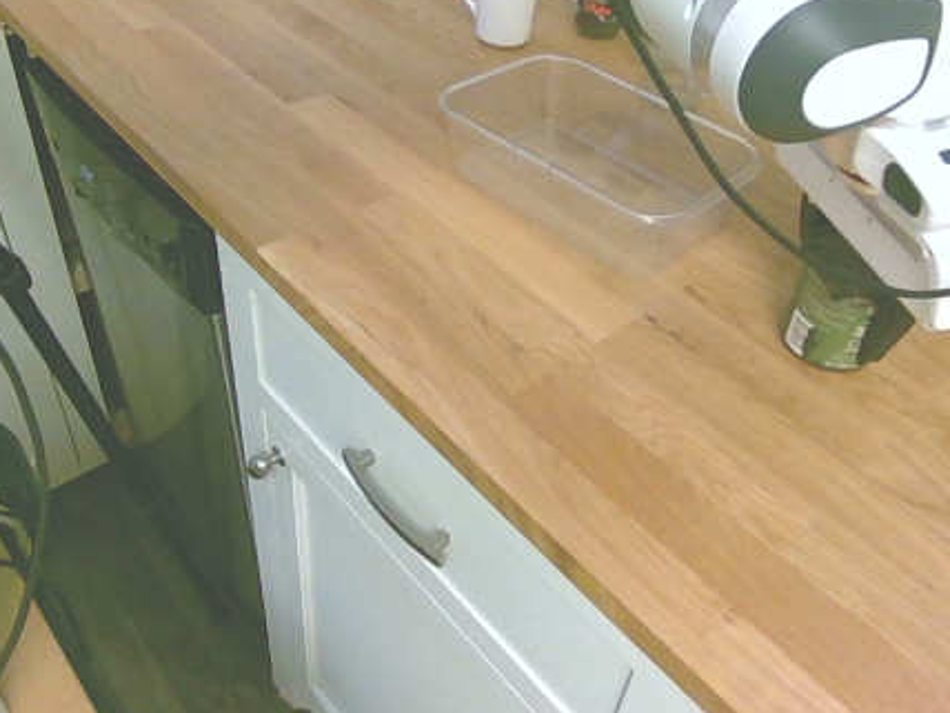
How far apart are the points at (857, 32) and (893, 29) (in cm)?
1.8
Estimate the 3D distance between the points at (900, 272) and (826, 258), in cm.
12.6
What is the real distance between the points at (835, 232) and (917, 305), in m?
0.126
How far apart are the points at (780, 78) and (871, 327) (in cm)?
26.4
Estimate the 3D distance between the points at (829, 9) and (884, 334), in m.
0.276
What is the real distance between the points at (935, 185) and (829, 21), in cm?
13.2
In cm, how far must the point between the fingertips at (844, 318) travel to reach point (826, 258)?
4.7
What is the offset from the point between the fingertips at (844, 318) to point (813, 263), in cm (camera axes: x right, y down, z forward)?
-2.2, -4.2, 0.4
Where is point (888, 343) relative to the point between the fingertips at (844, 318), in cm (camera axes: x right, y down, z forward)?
1.0, 1.3, -5.3
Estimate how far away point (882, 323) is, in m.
0.586
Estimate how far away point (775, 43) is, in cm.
40.5
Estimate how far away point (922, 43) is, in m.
0.414
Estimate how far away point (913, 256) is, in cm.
51.9
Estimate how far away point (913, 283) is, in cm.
52.6
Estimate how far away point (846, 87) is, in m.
0.418
